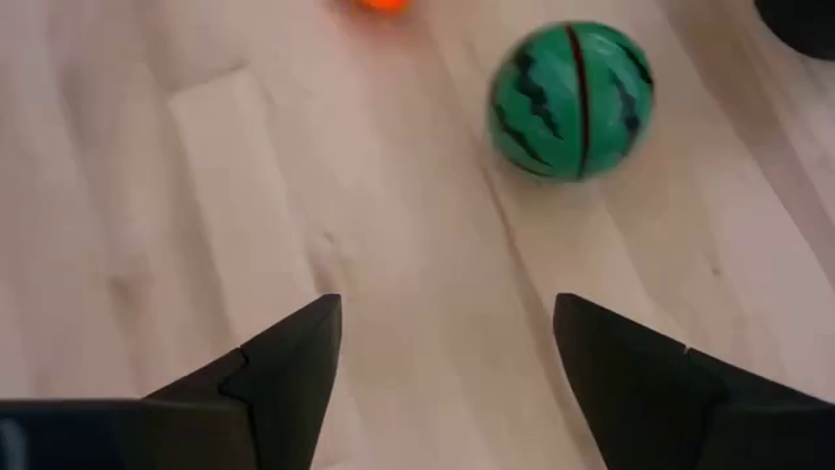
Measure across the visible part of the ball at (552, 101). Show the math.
Actual span ≈ 5.6 cm
Endpoints: (489, 101), (652, 101)
Apparent span = 652 - 489 = 163 px
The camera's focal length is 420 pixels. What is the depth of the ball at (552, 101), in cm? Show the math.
Distance from the camera = focal length * actual span / apparent span = 420 * 5.6 / 163 = 14.4 cm
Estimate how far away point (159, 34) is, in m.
0.21
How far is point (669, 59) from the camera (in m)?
0.20
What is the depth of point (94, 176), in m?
0.20
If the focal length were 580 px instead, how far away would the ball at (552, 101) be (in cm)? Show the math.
Distance from the camera = focal length * actual span / apparent span = 580 * 5.6 / 163 = 19.9 cm
